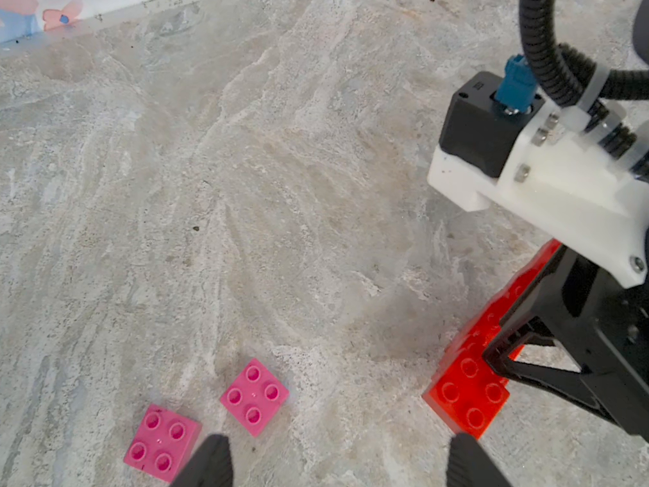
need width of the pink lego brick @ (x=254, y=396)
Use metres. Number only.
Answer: 0.031
